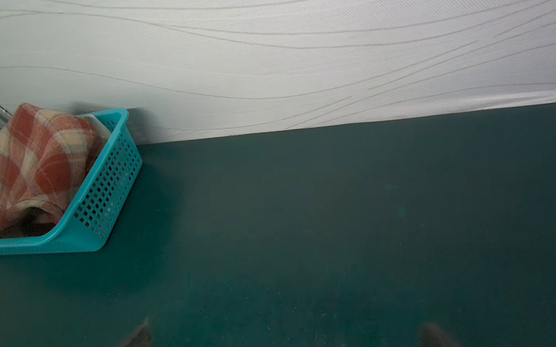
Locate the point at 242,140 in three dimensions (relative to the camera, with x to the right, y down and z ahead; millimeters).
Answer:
(-71, -61, 549)

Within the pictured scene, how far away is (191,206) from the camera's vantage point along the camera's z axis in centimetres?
47.5

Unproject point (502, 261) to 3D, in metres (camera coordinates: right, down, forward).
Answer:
(0.261, 0.096, 0.303)

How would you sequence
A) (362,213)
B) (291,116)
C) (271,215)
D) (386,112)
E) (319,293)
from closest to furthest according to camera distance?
1. (319,293)
2. (362,213)
3. (271,215)
4. (386,112)
5. (291,116)

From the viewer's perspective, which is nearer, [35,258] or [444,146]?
[444,146]

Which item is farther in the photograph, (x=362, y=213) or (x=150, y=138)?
(x=150, y=138)

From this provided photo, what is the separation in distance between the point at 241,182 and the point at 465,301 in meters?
0.353

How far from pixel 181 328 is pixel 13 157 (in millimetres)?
446

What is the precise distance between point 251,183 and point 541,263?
0.394 metres

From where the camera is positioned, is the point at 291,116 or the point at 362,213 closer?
the point at 362,213

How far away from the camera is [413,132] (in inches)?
17.64

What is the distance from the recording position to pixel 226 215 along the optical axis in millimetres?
443

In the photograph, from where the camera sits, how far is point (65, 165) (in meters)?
0.440

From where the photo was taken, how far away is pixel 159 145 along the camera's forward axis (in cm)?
60.8

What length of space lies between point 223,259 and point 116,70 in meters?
0.403

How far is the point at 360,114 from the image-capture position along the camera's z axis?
50.6 centimetres

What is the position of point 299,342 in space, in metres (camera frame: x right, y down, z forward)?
(0.026, 0.185, 0.305)

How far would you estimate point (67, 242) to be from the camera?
0.411m

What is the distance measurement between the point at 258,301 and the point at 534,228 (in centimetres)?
35.0

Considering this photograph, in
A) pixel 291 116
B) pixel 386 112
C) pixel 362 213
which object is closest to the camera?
pixel 362 213

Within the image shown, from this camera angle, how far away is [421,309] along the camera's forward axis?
11.57 inches

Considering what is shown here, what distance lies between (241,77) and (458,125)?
374mm

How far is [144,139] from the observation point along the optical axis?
631 millimetres
